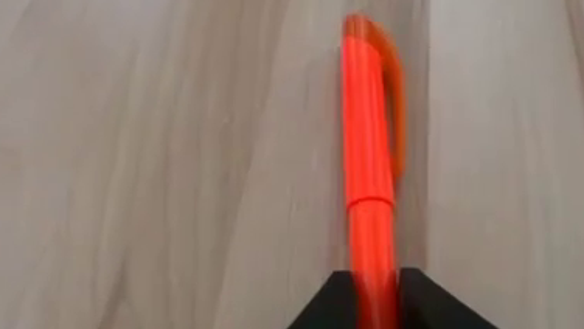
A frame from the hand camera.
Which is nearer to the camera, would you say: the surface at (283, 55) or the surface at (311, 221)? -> the surface at (311, 221)
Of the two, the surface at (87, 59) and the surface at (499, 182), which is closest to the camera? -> the surface at (499, 182)
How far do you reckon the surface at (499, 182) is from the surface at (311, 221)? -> 45 millimetres
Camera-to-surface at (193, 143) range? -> 132 millimetres
